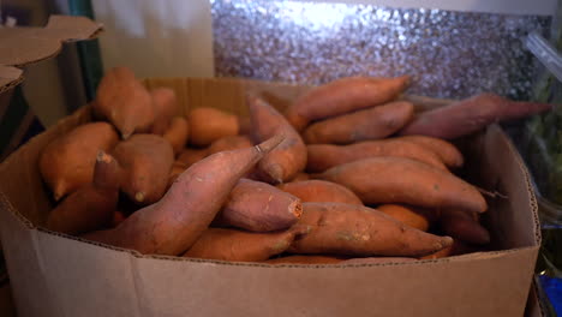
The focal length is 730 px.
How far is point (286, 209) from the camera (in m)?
0.633
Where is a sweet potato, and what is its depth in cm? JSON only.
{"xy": [184, 205], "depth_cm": 64.0}
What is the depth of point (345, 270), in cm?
56.8
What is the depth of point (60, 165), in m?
0.769
